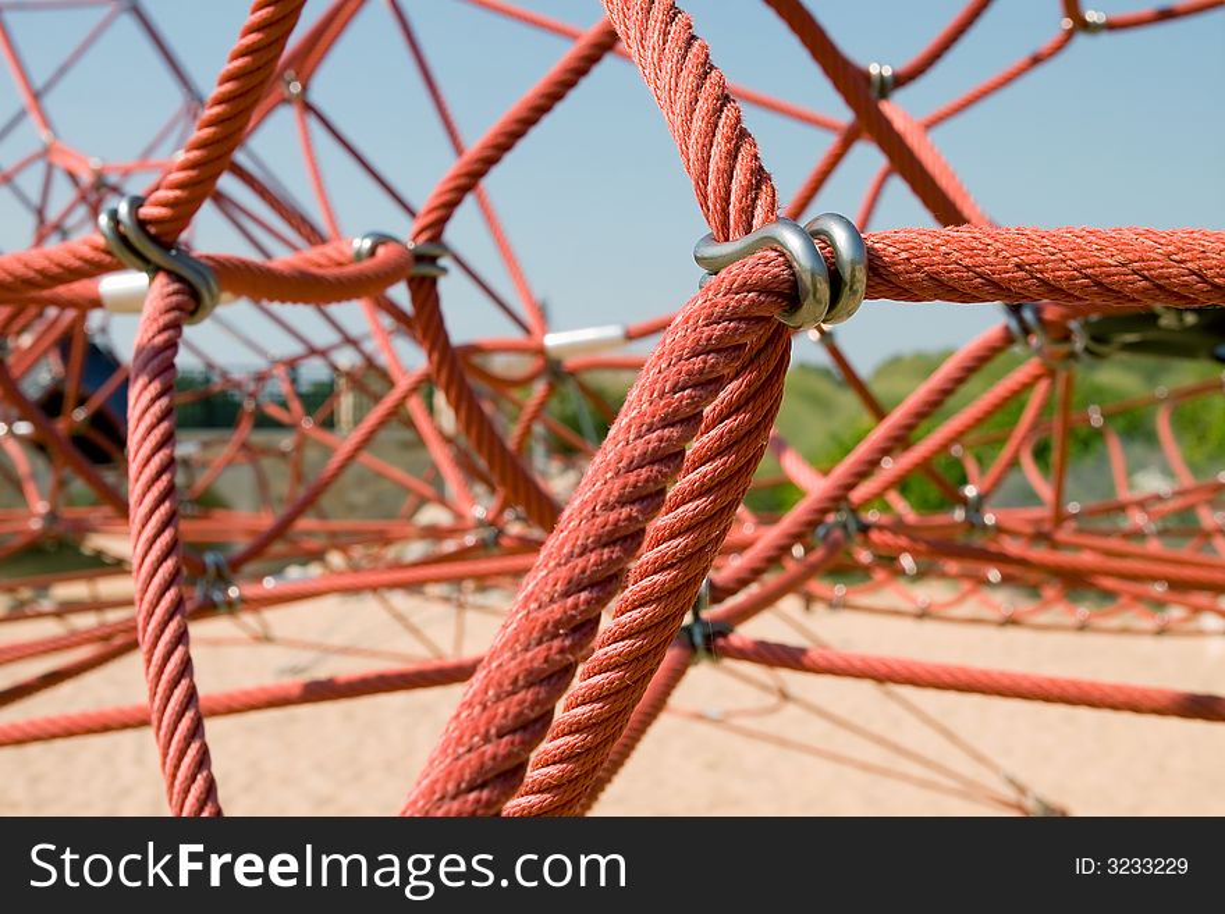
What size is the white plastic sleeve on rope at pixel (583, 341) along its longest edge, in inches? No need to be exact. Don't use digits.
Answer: two inches
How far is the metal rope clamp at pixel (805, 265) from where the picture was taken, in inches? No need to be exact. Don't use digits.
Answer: eighteen inches
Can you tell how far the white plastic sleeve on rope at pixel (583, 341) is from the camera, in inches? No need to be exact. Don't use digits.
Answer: forty-three inches
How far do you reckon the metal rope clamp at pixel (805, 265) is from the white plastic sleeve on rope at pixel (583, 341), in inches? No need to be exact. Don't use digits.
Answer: twenty-five inches
